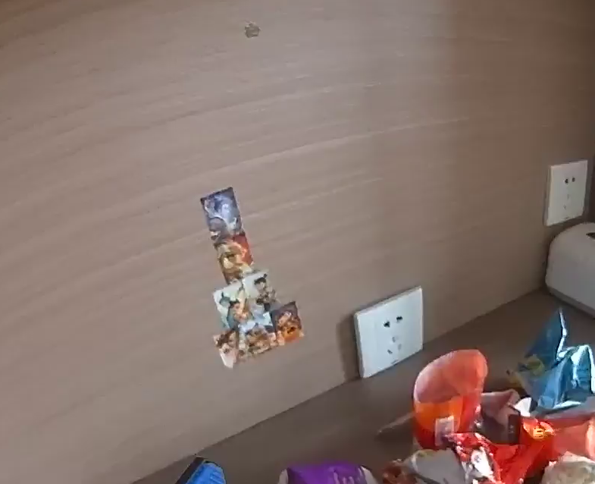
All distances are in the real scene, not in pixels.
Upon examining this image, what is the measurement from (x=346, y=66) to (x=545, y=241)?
37.9 centimetres

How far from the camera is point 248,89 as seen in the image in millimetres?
358

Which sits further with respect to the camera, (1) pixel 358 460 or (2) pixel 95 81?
(1) pixel 358 460

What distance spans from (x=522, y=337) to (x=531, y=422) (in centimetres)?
20.3

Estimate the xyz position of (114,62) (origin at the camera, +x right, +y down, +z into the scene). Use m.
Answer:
(-0.138, -0.135, 0.309)

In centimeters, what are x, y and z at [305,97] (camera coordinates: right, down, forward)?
(0.2, -12.1, 38.0)

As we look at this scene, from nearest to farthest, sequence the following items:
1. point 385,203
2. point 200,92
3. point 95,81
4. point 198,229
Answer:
point 95,81 < point 200,92 < point 198,229 < point 385,203

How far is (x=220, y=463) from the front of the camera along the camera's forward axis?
42.1cm

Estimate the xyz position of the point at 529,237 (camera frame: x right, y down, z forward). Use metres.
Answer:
(0.298, -0.014, 0.556)

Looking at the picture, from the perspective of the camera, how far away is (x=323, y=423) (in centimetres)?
44.8

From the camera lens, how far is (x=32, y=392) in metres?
0.35

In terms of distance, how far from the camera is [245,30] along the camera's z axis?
0.34m

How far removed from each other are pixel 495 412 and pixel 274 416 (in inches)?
8.98

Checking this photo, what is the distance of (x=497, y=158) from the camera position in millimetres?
488

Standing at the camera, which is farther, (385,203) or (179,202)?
(385,203)

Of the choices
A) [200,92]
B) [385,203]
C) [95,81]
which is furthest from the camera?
[385,203]

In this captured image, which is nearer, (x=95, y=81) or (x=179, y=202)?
(x=95, y=81)

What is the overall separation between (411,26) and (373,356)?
1.120 ft

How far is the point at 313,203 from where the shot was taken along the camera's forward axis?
1.363 feet

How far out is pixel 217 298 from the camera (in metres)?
0.40

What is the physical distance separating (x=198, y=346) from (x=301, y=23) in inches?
11.28

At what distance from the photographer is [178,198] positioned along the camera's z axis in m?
0.36

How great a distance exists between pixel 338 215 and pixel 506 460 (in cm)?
25.9
